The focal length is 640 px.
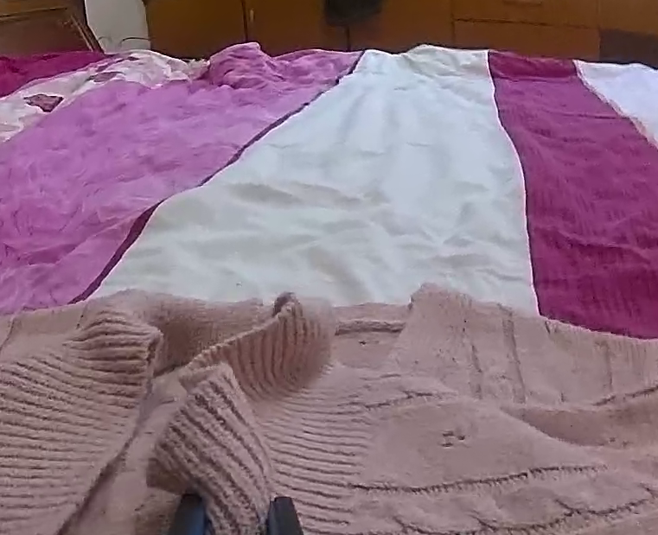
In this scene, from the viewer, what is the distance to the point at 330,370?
0.24 metres

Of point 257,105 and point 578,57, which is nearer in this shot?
point 257,105

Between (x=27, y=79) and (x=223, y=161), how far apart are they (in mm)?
813

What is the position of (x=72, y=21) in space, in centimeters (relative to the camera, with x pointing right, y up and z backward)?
(-73.6, 76.4, -173.6)

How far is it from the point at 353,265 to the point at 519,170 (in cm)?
23.7

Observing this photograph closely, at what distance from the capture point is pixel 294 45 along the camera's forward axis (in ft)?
7.58

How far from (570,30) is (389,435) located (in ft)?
7.41

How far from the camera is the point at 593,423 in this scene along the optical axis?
0.25 meters

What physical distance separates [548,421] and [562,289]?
0.15 metres

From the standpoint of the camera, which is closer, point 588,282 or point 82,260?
point 588,282

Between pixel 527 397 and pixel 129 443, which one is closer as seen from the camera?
pixel 129 443

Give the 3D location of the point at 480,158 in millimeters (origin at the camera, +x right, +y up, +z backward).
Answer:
(146, 106, -607)

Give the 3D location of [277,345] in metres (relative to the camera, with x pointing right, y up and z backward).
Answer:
(-0.018, -0.026, -0.220)

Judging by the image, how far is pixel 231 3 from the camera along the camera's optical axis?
7.617 ft

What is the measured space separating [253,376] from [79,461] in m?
0.07

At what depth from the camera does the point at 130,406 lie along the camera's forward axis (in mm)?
229

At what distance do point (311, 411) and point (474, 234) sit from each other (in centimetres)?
25.9

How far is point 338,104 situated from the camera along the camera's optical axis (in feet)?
2.99

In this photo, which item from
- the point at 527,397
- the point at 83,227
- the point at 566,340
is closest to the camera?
the point at 527,397

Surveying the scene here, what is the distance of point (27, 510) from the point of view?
6.29 inches

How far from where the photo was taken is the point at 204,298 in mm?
383

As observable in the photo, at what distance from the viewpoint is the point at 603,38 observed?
81.78 inches

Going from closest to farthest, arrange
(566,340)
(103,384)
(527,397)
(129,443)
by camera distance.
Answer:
(129,443) < (103,384) < (527,397) < (566,340)
